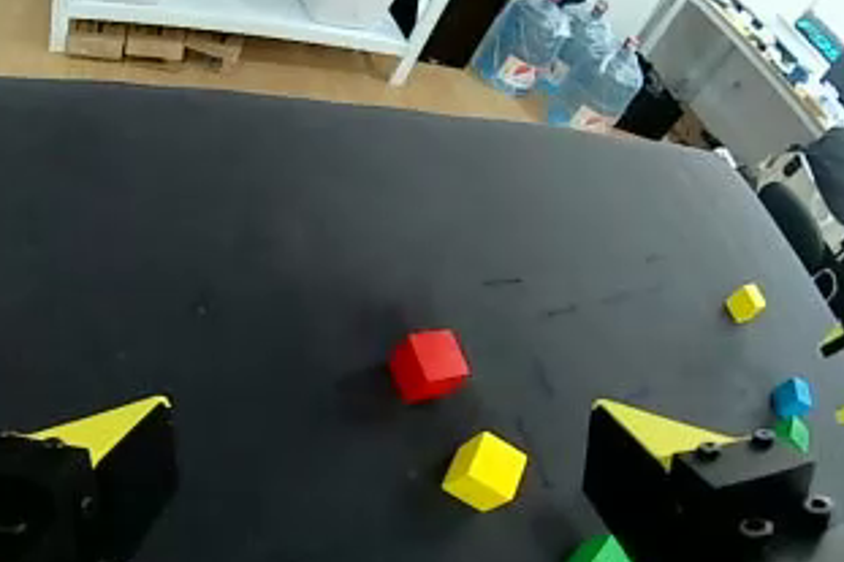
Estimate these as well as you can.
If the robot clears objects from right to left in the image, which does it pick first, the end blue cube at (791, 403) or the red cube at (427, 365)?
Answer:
The end blue cube.
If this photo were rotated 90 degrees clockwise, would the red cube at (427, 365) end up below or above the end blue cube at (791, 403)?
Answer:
Above.
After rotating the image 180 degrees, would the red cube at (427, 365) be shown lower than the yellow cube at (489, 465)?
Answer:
Yes.
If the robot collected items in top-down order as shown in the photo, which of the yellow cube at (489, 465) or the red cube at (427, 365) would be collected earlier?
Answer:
The red cube.
